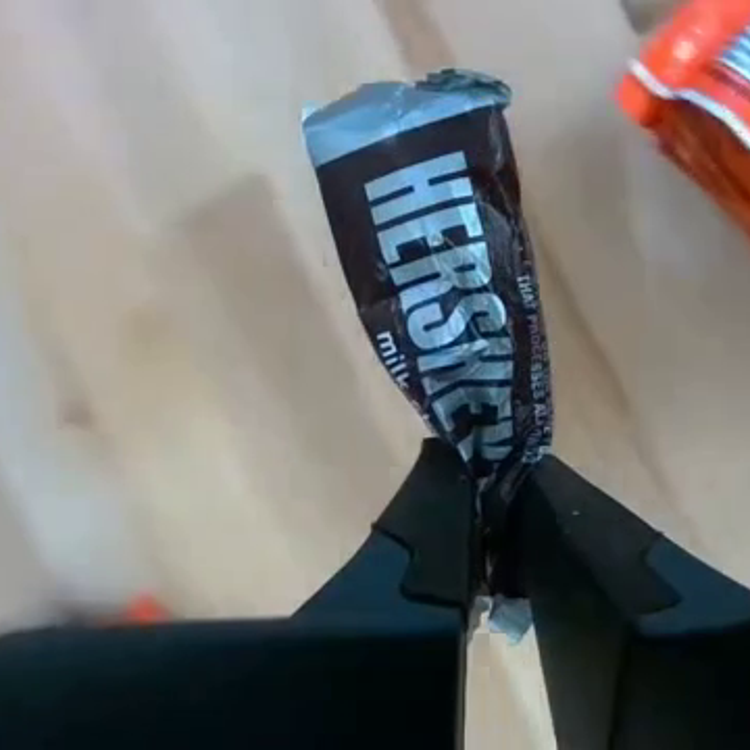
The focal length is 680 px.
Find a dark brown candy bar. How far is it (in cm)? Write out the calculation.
Position in the image: (407, 142)
Edge pixels: (402, 84), (456, 447)
Size in the image = √((456 - 402)² + (447 - 84)²) = 367 px
Physical size ≈ 4.9 cm
Depth = focal length × physical size / size in the image = 680 × 4.9 / 367 = 9.1 cm
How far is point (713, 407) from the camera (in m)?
0.139
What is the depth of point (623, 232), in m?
0.138
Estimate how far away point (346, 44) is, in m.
0.148
